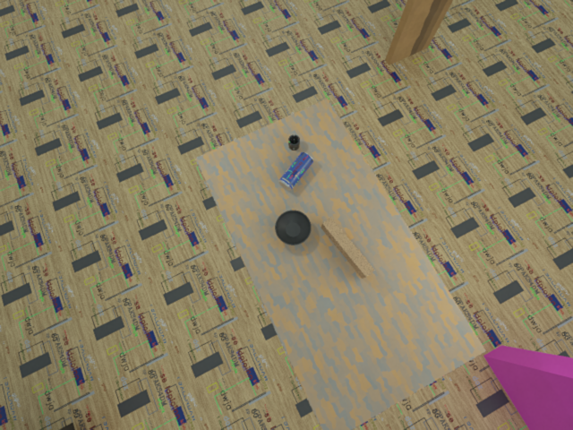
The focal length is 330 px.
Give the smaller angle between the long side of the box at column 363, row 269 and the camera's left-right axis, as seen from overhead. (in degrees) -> 53 degrees.
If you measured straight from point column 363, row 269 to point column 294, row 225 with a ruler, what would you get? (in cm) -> 26 cm.
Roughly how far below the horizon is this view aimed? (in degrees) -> 74 degrees.
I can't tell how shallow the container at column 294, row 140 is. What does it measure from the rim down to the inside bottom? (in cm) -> 4 cm.
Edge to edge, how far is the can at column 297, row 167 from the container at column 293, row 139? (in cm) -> 3 cm.
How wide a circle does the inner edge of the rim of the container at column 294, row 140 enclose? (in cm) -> 3 cm.
